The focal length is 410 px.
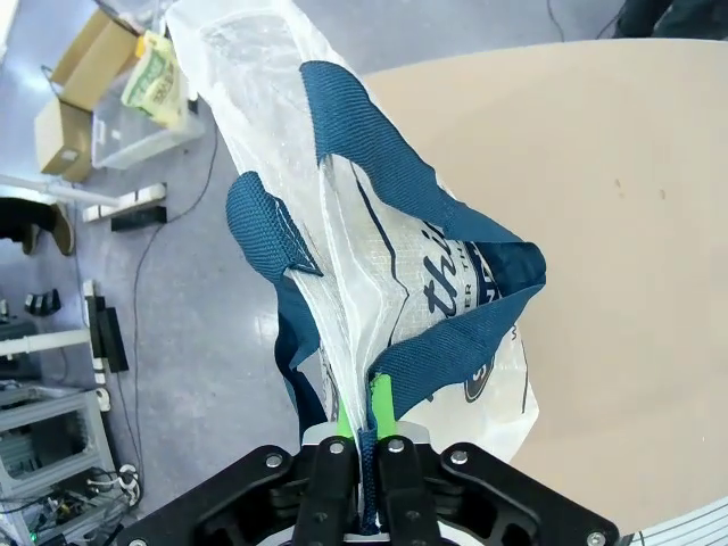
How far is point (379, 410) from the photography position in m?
0.123

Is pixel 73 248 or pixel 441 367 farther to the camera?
pixel 73 248

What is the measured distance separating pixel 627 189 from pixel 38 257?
253.3cm

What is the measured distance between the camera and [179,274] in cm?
149.2

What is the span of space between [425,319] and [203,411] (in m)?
1.566

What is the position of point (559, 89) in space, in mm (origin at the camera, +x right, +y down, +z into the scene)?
(204, -224, 378)

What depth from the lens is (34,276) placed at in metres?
1.759

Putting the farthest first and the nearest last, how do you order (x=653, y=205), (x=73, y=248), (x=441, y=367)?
1. (x=73, y=248)
2. (x=653, y=205)
3. (x=441, y=367)

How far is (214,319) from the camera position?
145.2 cm

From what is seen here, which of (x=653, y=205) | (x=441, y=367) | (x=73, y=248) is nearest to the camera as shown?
(x=441, y=367)

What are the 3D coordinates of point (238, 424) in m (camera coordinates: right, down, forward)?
(-0.508, 0.497, 1.455)

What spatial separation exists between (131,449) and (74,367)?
522mm

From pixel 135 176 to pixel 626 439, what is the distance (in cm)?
186.7

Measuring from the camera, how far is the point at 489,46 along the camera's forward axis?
116.9 centimetres

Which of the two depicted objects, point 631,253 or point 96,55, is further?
point 96,55

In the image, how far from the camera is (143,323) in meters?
1.553

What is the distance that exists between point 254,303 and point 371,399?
134.4 cm

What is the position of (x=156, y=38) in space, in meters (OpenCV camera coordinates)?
(-0.801, -0.953, 1.170)

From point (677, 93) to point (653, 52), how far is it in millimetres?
57

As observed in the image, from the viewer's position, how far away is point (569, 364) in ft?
1.300

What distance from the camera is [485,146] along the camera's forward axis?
15.79 inches

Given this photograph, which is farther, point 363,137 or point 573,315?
point 573,315

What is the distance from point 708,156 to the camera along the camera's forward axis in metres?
0.343
